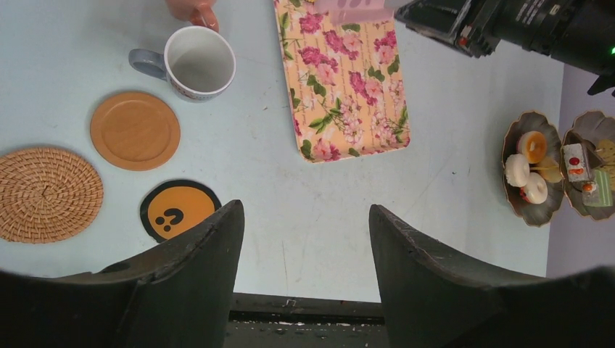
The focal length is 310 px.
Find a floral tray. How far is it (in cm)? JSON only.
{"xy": [344, 83], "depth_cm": 48.5}
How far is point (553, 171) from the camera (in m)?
0.666
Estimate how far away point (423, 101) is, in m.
0.568
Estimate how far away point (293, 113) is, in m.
0.436
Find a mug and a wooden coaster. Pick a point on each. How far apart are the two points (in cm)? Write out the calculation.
Mug: at (195, 65), depth ≈ 36.4 cm
Wooden coaster: at (135, 125), depth ≈ 34.9 cm
Difference in the image plane ≈ 9.5 cm
Depth difference = 36.4 - 34.9 = 1.5 cm
Straight-line distance = sqrt(difference in the image plane^2 + depth difference^2) = sqrt(9.5^2 + 1.5^2) = 9.6 cm
